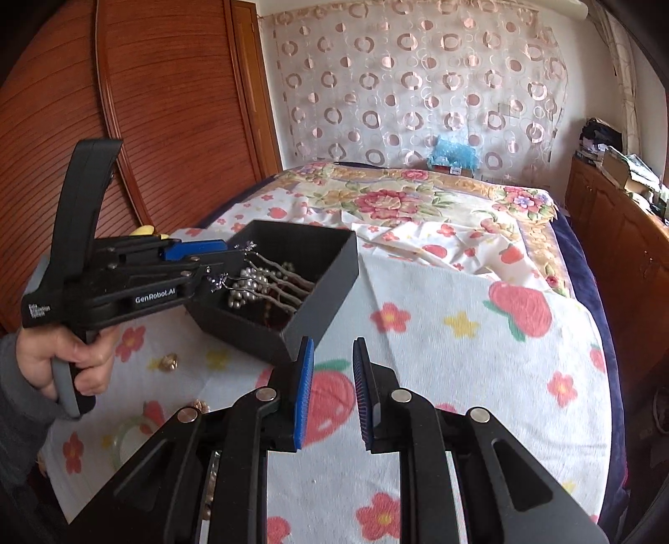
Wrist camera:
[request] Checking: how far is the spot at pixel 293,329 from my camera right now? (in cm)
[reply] 16.8
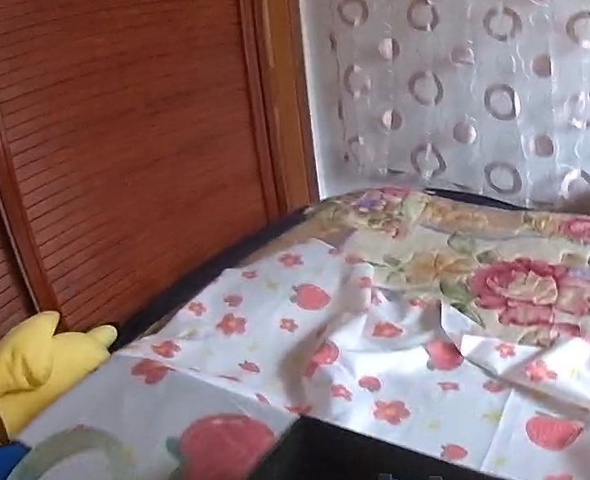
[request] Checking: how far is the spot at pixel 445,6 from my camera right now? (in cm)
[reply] 180.3
